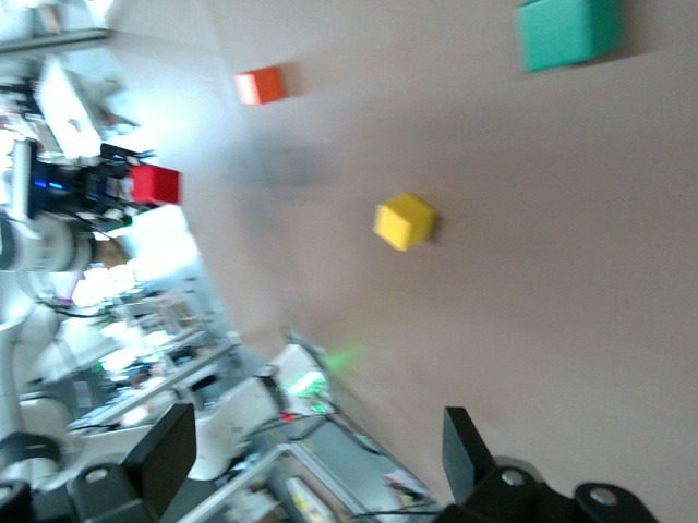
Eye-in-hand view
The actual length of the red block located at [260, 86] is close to 7.4 cm.
